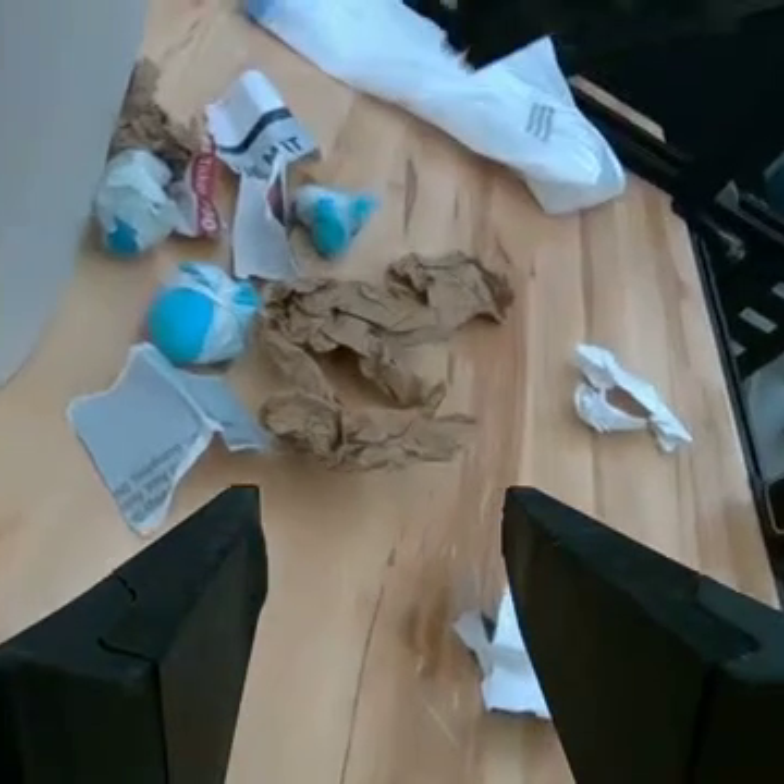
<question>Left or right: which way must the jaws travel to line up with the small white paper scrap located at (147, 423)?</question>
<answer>That's left.</answer>
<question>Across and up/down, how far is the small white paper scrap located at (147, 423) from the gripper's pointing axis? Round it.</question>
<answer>It's 8 cm left and 5 cm down in the gripper's frame.</answer>
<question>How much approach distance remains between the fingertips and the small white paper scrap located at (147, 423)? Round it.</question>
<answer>Around 17 cm forward.</answer>
